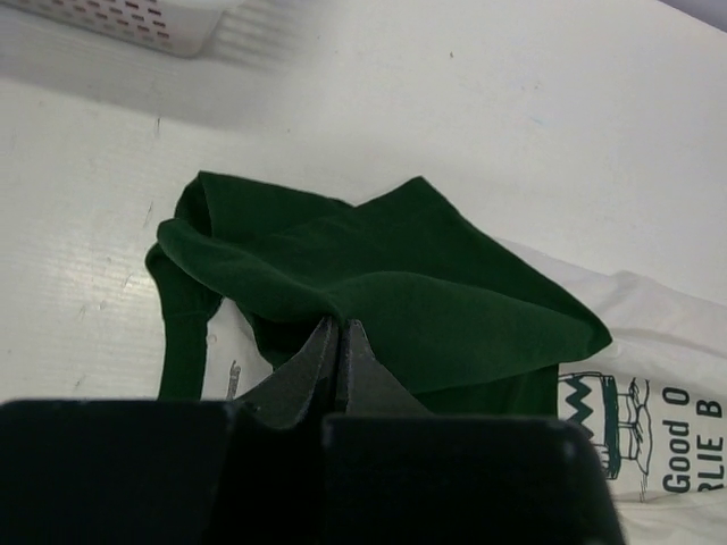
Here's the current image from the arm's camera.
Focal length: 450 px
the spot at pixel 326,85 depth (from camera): 314 millimeters
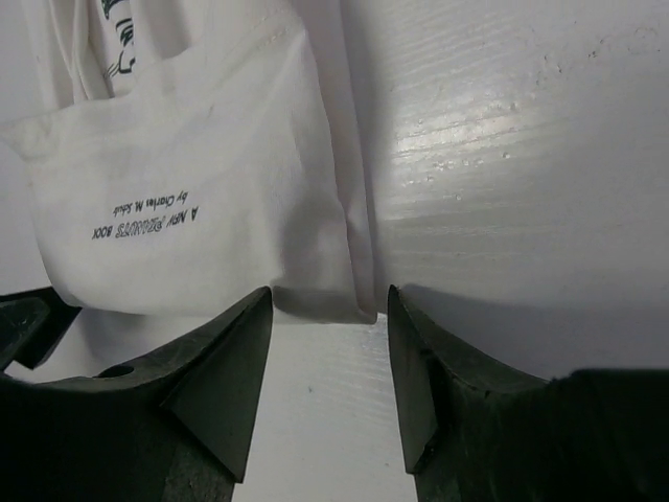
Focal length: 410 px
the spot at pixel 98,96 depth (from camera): 241 millimeters
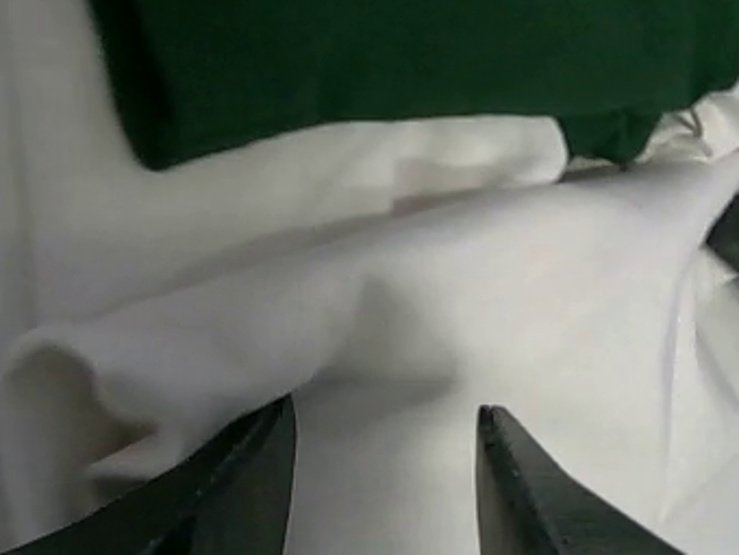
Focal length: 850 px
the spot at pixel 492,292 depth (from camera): 159 millimeters
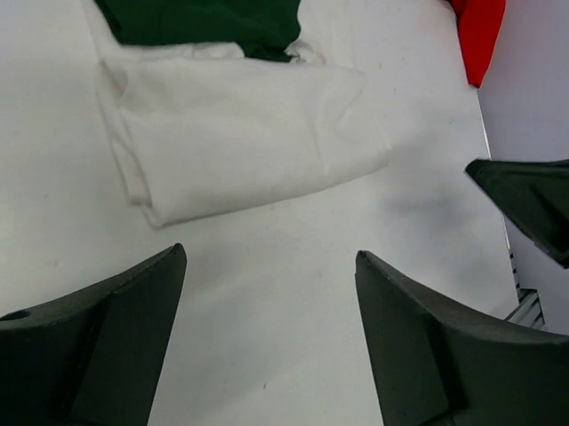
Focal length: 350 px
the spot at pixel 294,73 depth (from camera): 295 millimeters
